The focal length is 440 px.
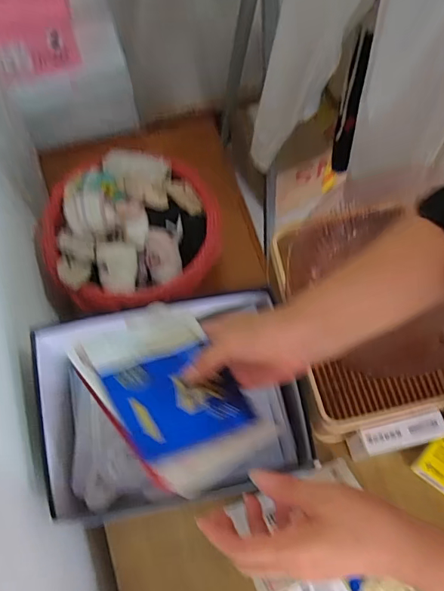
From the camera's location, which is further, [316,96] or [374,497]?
[316,96]

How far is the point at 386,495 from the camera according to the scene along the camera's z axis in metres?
0.520

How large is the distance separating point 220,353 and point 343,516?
0.177 metres

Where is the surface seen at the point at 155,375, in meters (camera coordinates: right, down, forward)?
(-0.060, 0.078, 0.402)

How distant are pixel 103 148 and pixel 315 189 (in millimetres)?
648

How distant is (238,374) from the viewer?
15.72 inches

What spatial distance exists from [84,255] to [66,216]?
0.207 ft

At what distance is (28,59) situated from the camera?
35.26 inches

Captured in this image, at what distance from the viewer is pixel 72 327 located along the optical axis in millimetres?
536

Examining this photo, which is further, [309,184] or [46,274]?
[309,184]

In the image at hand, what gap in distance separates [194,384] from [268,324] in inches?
3.49

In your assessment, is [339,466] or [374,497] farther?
[339,466]

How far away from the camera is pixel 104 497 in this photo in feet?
1.550

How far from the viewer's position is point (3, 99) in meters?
0.905

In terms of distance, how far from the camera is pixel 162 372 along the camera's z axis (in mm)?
405

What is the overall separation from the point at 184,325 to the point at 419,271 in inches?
8.74

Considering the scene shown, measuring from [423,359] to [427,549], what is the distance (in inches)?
14.22

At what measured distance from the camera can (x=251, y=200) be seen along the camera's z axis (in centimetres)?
153.4

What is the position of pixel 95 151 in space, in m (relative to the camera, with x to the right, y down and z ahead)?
(-0.254, -0.269, 1.041)

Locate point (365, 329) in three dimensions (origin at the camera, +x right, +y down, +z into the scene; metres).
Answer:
(0.122, 0.032, 0.367)

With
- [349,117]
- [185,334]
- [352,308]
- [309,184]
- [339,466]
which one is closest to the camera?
[352,308]

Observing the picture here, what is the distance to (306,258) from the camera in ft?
2.027

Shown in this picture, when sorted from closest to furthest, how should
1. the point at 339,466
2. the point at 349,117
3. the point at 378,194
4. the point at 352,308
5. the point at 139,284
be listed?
the point at 352,308 < the point at 339,466 < the point at 378,194 < the point at 139,284 < the point at 349,117
